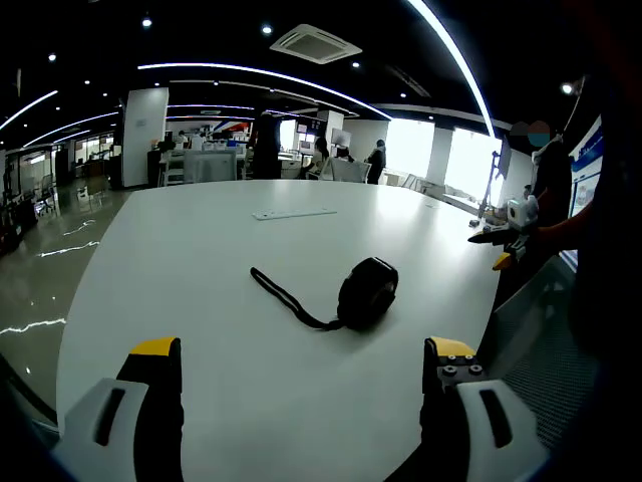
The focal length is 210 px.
The estimated distance from the surface at (278, 301) to the power strip at (293, 213) is 41.4 cm.
Out of the power strip at (293, 213) and the surface at (186, 347), closest to the camera is the surface at (186, 347).
The picture puts the surface at (278, 301) at a depth of 29.2 cm.
